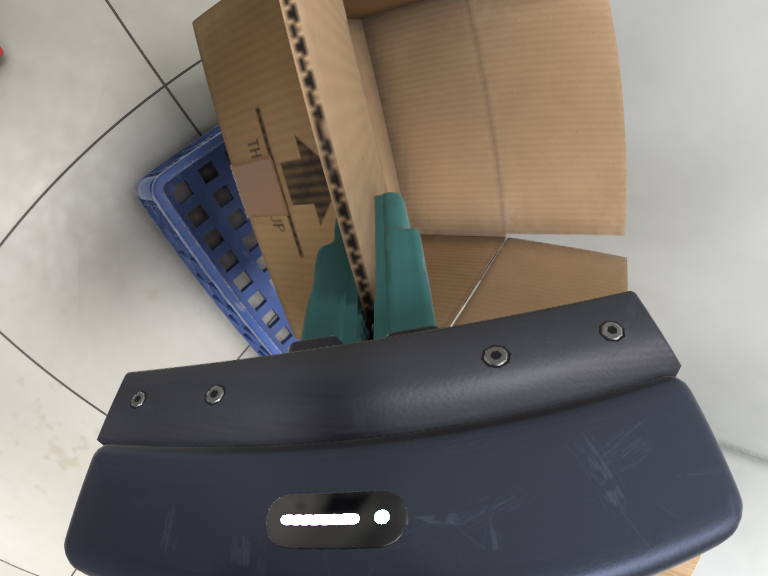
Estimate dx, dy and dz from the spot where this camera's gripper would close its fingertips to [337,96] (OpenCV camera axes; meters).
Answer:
(-0.009, -0.024, -0.055)

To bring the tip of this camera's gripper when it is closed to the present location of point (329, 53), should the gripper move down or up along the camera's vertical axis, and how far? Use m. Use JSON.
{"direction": "up", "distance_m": 0.038}

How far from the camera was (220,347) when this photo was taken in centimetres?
58.6

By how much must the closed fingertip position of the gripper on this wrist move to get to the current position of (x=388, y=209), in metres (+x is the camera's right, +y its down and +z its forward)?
(0.005, 0.000, -0.019)

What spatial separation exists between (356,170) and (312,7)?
0.155ft

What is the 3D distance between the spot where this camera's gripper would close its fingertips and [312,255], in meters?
0.16

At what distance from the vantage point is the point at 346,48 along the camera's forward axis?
139 mm

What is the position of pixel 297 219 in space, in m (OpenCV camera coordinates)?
(-0.065, -0.052, 0.286)

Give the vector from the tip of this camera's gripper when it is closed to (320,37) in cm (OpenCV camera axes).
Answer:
(-1.2, -3.6, -6.7)

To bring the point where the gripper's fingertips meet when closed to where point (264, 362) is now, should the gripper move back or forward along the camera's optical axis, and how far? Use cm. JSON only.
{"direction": "back", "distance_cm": 8.0}

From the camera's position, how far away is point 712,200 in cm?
45.2

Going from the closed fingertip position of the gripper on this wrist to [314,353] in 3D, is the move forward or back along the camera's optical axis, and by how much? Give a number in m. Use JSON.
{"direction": "back", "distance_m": 0.081}

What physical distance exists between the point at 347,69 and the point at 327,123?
0.07 meters

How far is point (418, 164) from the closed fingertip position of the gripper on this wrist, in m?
0.36

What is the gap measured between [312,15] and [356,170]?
0.04 meters

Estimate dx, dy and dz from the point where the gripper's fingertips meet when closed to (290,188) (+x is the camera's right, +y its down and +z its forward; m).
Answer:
(-0.065, -0.046, 0.123)

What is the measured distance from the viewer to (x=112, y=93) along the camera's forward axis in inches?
15.00

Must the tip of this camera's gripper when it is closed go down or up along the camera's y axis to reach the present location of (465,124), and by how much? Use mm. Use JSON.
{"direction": "up", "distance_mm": 163}

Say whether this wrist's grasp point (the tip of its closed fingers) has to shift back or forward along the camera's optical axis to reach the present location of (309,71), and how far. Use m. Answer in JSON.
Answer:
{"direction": "back", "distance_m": 0.079}

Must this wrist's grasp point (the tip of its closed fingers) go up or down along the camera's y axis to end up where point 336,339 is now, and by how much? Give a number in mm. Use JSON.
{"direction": "down", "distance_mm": 38}
